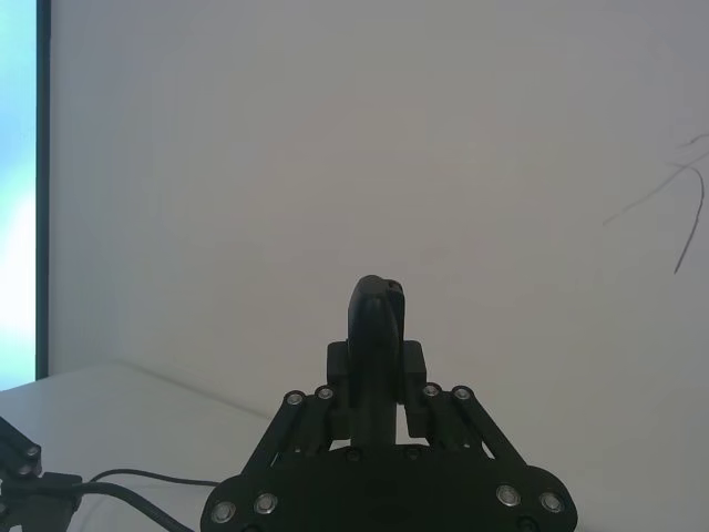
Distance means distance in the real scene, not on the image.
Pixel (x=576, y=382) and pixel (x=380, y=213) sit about 281 millimeters from each other.
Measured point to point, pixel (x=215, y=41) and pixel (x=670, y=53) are 532 millimeters apart.
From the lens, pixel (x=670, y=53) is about 387 millimeters away.
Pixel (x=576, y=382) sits 446 millimeters from the camera.
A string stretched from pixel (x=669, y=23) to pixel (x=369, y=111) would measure 294 millimeters.
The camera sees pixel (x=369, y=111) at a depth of 516 millimeters.
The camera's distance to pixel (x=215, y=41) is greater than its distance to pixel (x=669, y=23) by 213 millimeters.
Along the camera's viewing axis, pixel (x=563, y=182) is 437 millimeters out.
